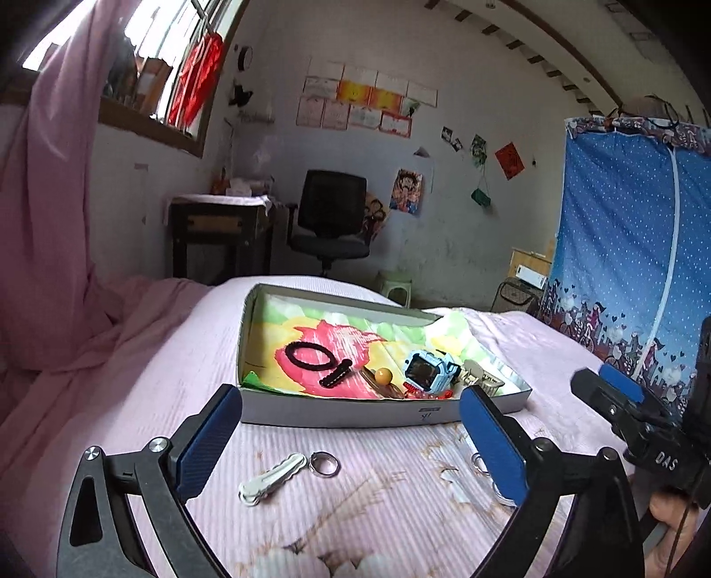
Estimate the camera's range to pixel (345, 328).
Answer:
Estimated at 40.0 centimetres.
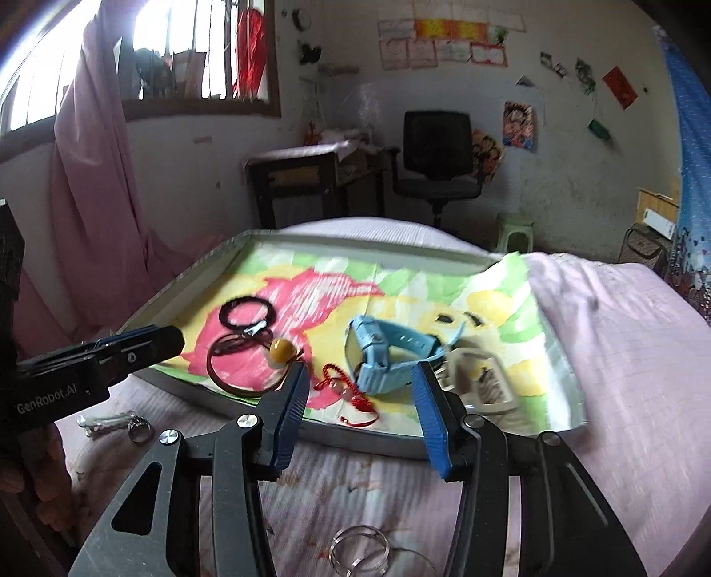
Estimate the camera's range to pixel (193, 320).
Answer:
Estimated at 23.1 centimetres.
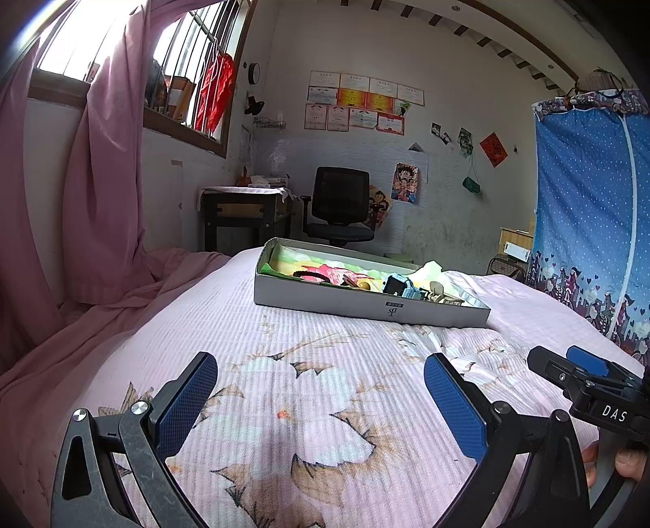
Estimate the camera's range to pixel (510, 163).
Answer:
Estimated at 201.5 centimetres.
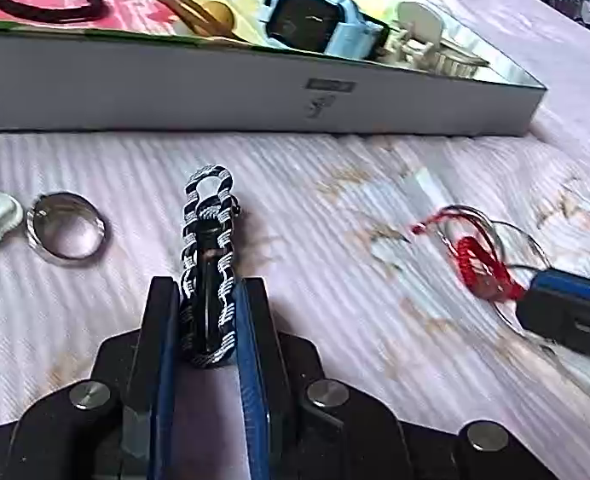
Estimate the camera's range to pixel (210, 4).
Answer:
Estimated at 20.3 centimetres.
